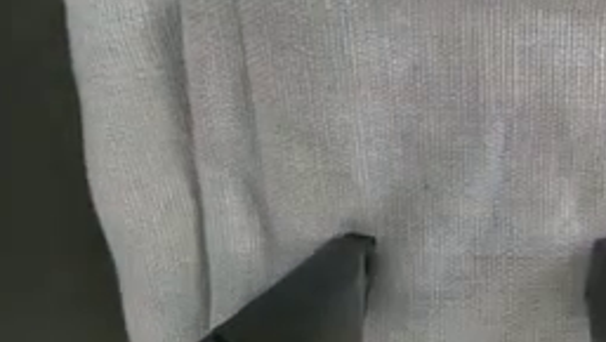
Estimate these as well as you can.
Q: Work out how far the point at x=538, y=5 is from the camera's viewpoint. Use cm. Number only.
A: 10
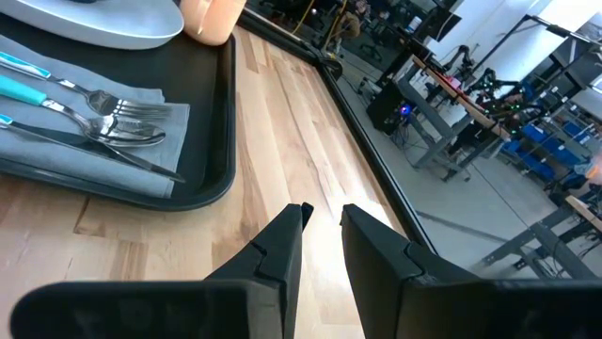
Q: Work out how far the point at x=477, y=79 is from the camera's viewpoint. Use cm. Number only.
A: 340
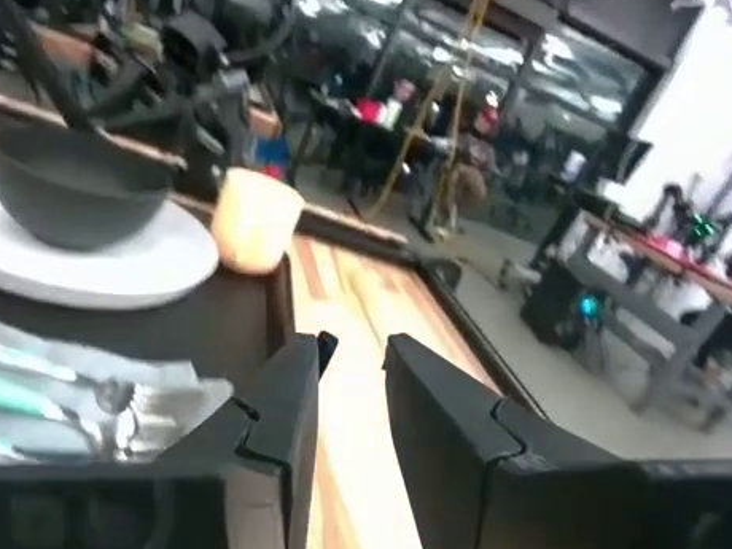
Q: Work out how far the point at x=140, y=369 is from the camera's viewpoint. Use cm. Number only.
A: 33
